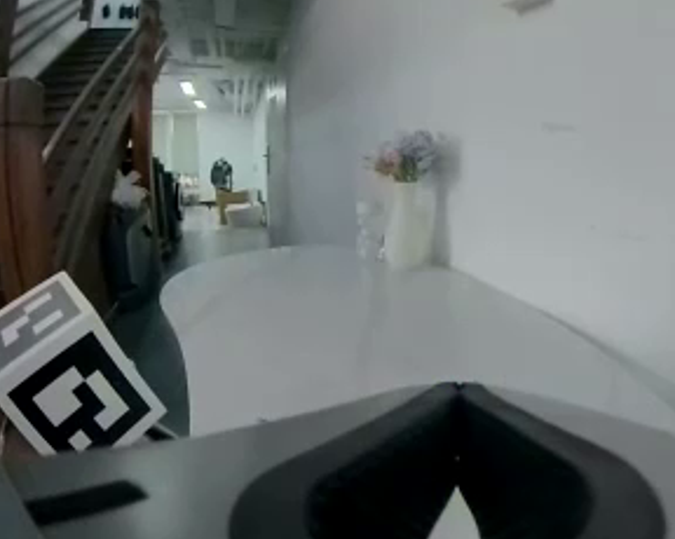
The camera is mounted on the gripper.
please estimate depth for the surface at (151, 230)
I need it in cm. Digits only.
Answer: 294.5
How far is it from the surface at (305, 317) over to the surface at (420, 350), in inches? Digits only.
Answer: 8.5
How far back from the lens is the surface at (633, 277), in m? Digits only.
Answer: 0.358
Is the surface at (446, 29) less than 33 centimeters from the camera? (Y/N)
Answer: N.
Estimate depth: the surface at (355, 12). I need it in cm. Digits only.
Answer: 128.6
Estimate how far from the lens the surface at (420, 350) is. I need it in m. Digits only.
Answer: 0.485
